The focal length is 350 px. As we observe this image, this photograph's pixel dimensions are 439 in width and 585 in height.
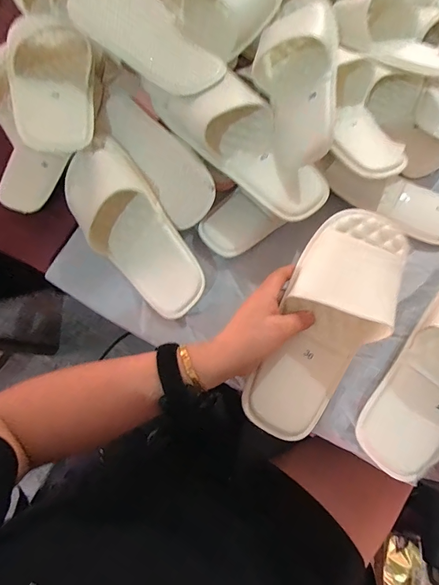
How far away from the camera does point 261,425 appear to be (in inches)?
14.57

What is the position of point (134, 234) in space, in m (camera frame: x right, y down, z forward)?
(-0.110, -0.076, 0.471)

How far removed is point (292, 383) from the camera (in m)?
0.38

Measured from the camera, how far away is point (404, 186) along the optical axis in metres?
0.48

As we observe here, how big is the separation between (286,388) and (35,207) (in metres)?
0.42

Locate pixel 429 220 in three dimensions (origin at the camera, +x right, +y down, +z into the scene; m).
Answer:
(0.284, -0.096, 0.458)

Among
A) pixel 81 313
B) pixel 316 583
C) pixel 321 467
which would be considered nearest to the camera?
pixel 316 583

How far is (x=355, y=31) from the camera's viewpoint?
49.1 centimetres

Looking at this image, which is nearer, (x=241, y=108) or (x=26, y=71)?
(x=241, y=108)

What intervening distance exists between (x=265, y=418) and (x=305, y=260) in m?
0.18

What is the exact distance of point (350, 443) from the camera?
0.40 meters

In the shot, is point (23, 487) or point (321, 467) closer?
point (321, 467)

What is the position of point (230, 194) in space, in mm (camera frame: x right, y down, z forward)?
(17, -138, 500)

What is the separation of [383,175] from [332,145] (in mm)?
75

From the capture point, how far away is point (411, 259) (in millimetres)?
462

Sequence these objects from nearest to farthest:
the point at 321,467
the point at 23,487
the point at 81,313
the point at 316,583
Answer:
the point at 316,583 < the point at 321,467 < the point at 23,487 < the point at 81,313

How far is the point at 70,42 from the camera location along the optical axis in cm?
55.7

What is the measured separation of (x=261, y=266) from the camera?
1.554ft

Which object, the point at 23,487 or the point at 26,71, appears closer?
the point at 26,71

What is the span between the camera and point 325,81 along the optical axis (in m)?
0.41

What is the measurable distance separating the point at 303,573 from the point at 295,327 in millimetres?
294

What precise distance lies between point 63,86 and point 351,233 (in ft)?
1.38

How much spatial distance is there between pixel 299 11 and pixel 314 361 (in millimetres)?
432
